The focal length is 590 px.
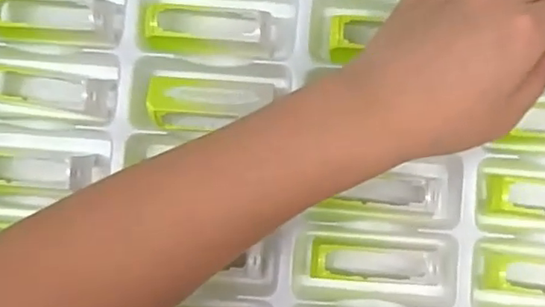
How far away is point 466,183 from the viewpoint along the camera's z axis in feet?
1.181

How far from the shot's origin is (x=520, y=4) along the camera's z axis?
0.945 ft

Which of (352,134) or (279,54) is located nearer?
(352,134)

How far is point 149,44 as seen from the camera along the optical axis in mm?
393

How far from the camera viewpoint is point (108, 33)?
405mm

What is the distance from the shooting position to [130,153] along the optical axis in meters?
0.395

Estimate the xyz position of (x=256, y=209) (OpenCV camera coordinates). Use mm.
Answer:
(-8, 29, 304)

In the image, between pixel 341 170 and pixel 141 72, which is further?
pixel 141 72

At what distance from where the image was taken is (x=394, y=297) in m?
0.362

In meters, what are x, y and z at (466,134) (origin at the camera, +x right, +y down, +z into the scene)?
(0.104, -0.010, 0.309)

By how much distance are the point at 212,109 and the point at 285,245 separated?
0.096 meters

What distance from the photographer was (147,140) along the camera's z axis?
39.8 centimetres

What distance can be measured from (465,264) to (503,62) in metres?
0.133

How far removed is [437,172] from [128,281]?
0.673 ft

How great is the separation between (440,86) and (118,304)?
0.633 feet

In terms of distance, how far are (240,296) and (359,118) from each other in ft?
0.476

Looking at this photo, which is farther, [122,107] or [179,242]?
[122,107]

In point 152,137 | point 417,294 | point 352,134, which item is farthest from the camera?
point 152,137

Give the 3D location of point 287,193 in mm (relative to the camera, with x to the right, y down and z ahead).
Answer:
(8, 20, 303)

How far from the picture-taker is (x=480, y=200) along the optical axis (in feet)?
1.226

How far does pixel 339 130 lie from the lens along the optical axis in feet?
0.979

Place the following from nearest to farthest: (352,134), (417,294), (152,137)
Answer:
(352,134), (417,294), (152,137)

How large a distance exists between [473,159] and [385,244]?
76 mm
